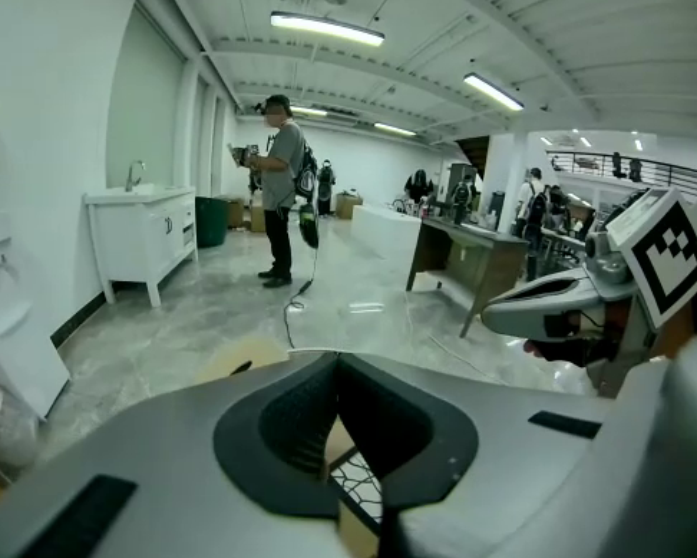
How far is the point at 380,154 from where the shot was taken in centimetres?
475.2

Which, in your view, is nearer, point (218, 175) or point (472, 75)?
point (472, 75)

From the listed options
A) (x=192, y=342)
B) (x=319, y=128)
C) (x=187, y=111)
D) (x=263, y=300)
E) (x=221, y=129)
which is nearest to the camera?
(x=192, y=342)

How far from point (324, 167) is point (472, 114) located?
3395 millimetres

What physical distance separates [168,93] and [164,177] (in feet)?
3.412

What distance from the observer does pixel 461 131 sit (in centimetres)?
421.5

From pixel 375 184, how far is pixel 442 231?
357.6 centimetres

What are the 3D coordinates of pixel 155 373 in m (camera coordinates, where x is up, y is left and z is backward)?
(-0.509, 0.946, -0.828)

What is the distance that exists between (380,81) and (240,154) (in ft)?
10.259

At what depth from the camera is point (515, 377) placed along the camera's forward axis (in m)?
1.188

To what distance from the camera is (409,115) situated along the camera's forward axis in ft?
13.262

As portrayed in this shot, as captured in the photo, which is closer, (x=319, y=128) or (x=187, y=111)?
(x=187, y=111)

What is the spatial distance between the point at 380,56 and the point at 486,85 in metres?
1.510

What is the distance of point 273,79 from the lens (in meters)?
2.823

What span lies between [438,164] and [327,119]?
311.3 centimetres

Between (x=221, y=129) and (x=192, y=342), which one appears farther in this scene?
(x=221, y=129)

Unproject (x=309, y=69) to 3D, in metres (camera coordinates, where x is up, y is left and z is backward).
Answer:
(3.393, 0.608, -2.528)

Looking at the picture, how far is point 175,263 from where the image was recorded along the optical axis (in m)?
1.534

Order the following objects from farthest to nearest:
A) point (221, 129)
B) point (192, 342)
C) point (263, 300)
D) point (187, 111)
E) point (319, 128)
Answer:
1. point (319, 128)
2. point (221, 129)
3. point (187, 111)
4. point (263, 300)
5. point (192, 342)

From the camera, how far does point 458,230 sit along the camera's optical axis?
1.511m

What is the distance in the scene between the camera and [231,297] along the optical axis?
5.189 ft

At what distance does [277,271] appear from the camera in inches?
73.69

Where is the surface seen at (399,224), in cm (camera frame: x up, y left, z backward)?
(72.3, -69.0, -281.0)
